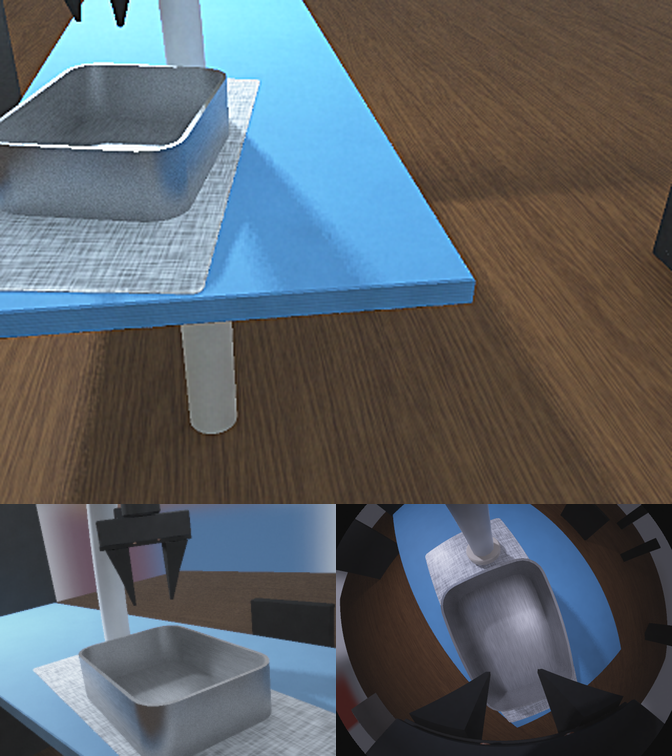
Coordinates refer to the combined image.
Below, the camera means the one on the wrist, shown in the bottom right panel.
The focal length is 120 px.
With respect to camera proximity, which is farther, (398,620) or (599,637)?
(398,620)

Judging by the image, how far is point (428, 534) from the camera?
0.248 meters

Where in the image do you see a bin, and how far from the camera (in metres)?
(508, 631), 0.279 metres

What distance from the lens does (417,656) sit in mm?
960

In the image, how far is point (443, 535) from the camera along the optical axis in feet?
0.823

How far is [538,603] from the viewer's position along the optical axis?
271 mm

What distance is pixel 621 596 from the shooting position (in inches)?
34.18

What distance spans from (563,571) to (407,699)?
2.097 metres

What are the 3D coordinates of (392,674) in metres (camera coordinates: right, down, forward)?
(-1.556, 0.622, 1.001)

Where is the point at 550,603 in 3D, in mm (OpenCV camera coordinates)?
(93, -54, 213)

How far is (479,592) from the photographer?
269 millimetres

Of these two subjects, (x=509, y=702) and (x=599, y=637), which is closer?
(x=509, y=702)

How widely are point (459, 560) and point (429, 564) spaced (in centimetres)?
10.5

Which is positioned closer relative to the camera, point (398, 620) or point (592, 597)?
point (592, 597)

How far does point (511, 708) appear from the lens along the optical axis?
0.223 m

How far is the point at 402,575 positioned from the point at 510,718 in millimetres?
1600

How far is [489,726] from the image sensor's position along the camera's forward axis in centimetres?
105.3

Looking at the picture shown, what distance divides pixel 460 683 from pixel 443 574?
101.0cm
